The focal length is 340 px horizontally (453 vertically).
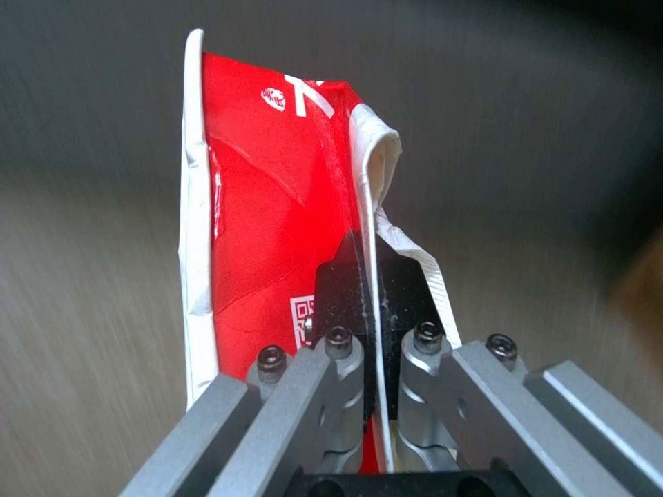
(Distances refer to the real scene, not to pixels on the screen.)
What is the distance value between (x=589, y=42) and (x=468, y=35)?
10.4cm

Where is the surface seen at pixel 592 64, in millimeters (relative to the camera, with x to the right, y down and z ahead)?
(218, -115, 278)

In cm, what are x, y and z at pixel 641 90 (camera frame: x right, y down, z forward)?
(26.9, -10.3, 29.0)

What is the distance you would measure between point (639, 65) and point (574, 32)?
6.7cm

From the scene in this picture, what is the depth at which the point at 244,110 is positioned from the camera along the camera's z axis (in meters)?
0.149

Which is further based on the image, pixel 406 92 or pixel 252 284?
pixel 406 92

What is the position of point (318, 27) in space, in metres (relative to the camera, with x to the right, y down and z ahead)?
(-0.010, -0.121, 0.244)

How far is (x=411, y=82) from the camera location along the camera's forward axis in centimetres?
27.2

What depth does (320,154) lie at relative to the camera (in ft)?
0.489

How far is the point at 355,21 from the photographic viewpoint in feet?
0.800

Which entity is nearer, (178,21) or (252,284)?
(252,284)

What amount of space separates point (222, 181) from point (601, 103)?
1.094 feet

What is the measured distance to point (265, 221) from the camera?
13.8 centimetres

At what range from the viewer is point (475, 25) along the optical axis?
0.839 feet

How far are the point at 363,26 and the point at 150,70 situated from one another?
159 mm

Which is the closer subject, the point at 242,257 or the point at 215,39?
the point at 242,257

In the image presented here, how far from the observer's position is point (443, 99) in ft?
0.923

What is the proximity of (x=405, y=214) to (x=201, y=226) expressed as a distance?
243mm

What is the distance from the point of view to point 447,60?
0.872ft

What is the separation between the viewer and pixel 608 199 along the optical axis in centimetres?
34.7

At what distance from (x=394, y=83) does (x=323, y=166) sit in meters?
0.152
